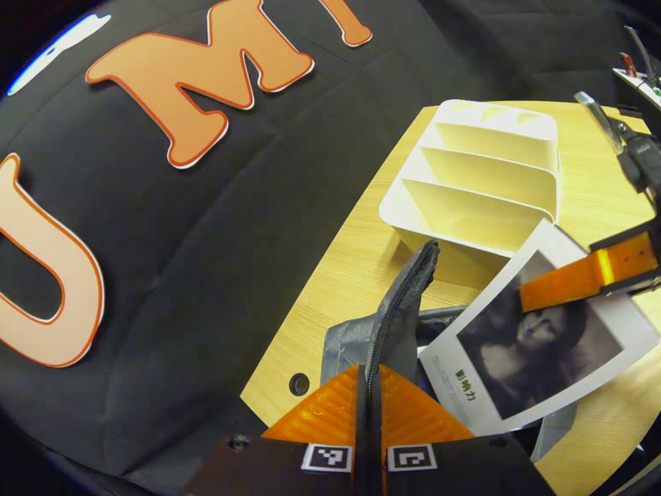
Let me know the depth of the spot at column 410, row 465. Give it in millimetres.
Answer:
51 mm.
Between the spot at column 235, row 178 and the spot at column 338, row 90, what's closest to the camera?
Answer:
The spot at column 235, row 178.
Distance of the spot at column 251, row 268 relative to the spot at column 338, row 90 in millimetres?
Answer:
499 mm.
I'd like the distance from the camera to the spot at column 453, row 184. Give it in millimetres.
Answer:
490 mm.
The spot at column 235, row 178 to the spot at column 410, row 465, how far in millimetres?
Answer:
474 mm.
